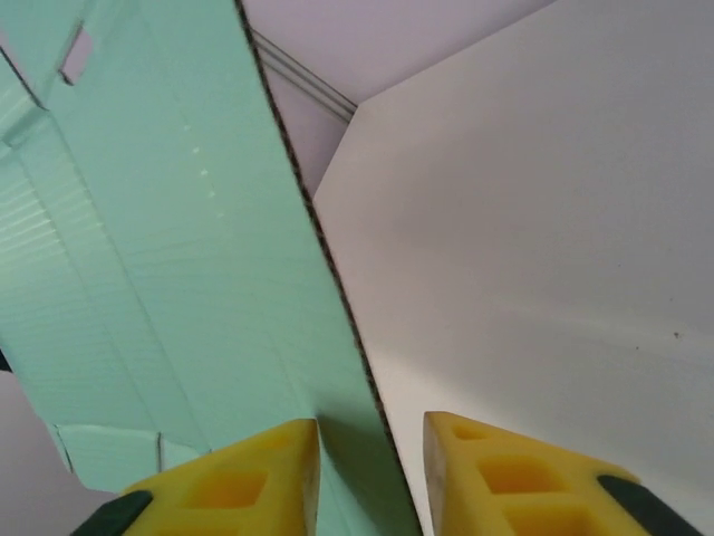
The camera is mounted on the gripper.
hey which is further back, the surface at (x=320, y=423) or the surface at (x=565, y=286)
the surface at (x=565, y=286)
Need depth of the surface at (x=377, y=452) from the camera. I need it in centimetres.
about 9 cm
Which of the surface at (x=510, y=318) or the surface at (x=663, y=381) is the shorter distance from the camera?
the surface at (x=663, y=381)
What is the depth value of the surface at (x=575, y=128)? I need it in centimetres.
about 35 cm
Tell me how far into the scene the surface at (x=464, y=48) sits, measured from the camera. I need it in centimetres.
about 57 cm
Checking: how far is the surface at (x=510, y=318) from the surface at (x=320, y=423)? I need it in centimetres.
about 25 cm
